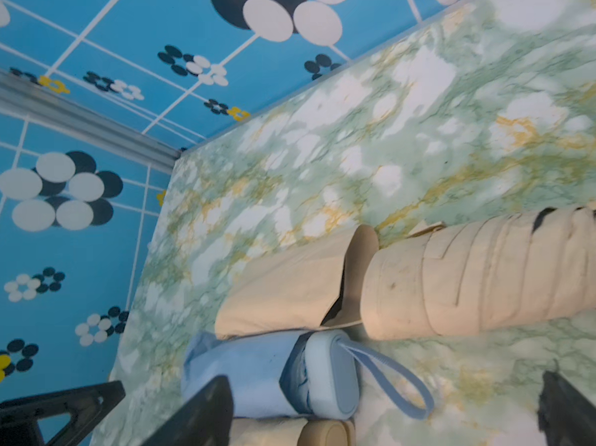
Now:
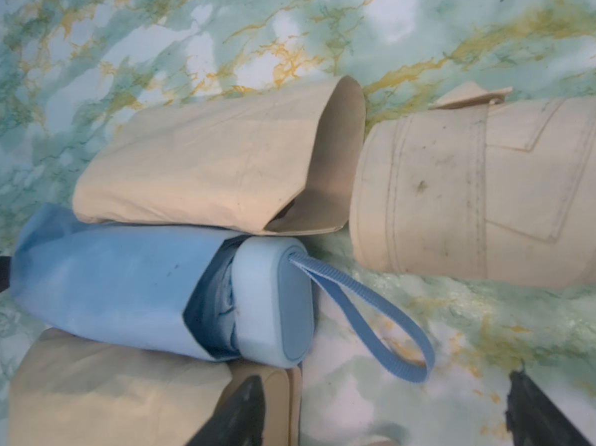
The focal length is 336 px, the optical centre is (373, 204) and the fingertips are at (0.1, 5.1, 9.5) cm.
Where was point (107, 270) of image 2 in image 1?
[235, 365]
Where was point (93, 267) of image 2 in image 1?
[228, 365]
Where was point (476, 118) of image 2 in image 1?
[423, 242]
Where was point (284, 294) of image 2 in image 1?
[335, 366]
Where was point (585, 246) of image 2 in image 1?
[472, 306]
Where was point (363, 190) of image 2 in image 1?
[366, 293]
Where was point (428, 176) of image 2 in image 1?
[396, 280]
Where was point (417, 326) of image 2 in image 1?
[420, 380]
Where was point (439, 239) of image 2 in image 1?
[404, 314]
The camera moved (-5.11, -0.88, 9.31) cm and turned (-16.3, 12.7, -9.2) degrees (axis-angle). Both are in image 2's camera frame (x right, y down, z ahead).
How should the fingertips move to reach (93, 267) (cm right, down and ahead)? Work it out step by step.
Match in image 1: (228, 365)
Lens distortion: small
With the camera's turn undone = (228, 365) rotated by (16.3, -12.7, 9.2) degrees = (128, 241)
Parallax in x = 128 − 93 = 35 px
Pixels from centre = 128 − 373 = -245 px
Depth = (focal length × move right − pixels from centre × move ahead) / parallax = (336 × (-5.11) − (-245) × 9.31) / 35 = (-1716.96 − (-2280.95)) / 35 = 563.99 / 35 = 16.1 cm
Right of the camera ≈ -13.5 cm
Down from the camera ≈ 2.8 cm
From the fingertips = (right, down, depth) − fingertips = (-13.5, 2.8, 16.1) − (0.1, 5.1, 9.5) = (-13.6, -2.3, 6.6) cm
Is that point where the fingertips would close? no
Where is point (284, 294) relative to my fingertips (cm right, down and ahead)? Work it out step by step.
Match in image 1: (335, 366)
Lens distortion: small, but non-square pixels can throw off triangulation
Depth ≈ 13.4 cm
Right of the camera ≈ -3.6 cm
Down from the camera ≈ 3.4 cm
From the fingertips = (right, down, depth) − fingertips = (-3.6, 3.4, 13.4) − (0.1, 5.1, 9.5) = (-3.7, -1.7, 3.9) cm
Is that point where the fingertips would close? no
